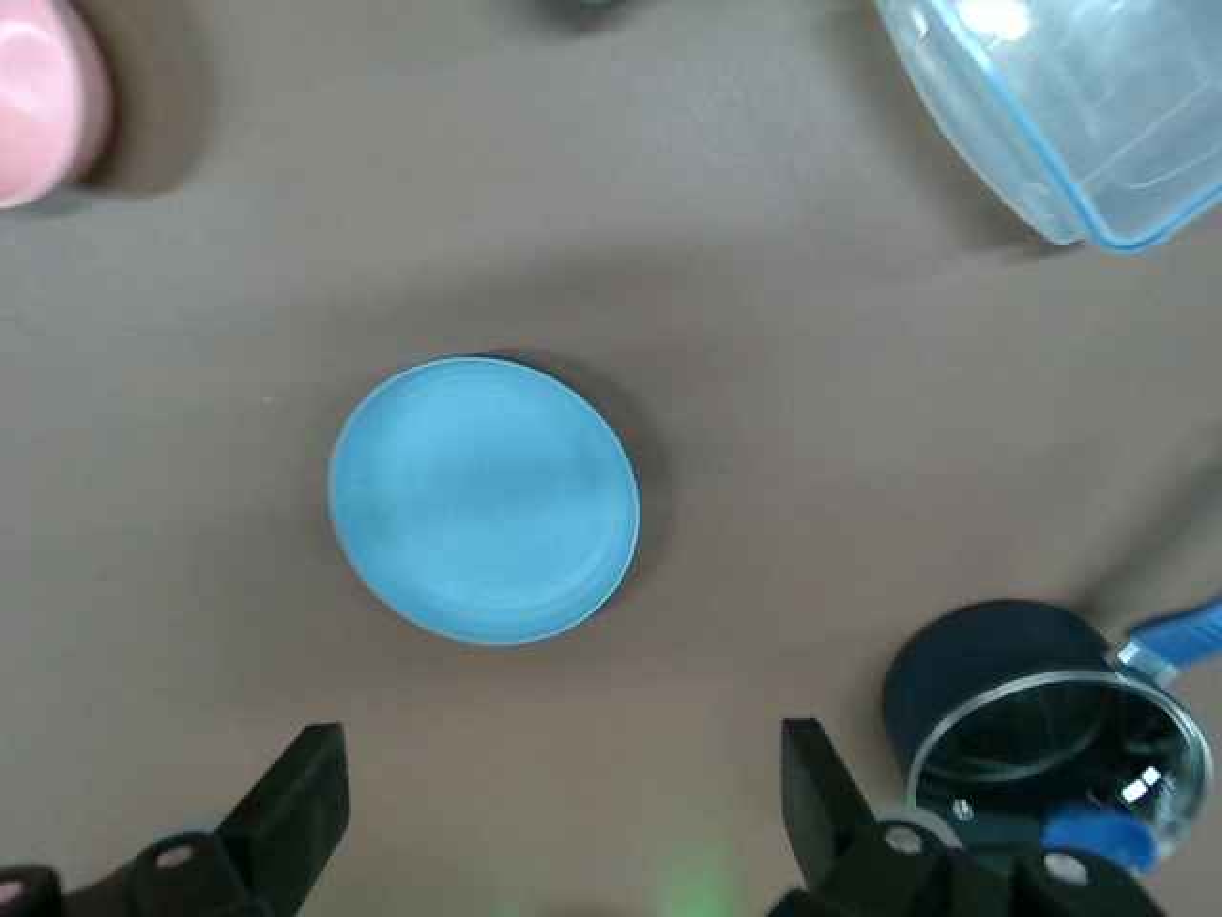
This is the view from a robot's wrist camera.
true width of the blue plate at pixel column 485, row 507	0.203 m
true distance the blue plate at pixel column 485, row 507 to the pink plate at pixel column 52, row 75	0.346 m
lens-to-pink plate at pixel column 52, row 75 distance	0.409 m
lens-to-blue plate at pixel column 485, row 507 distance	0.499 m
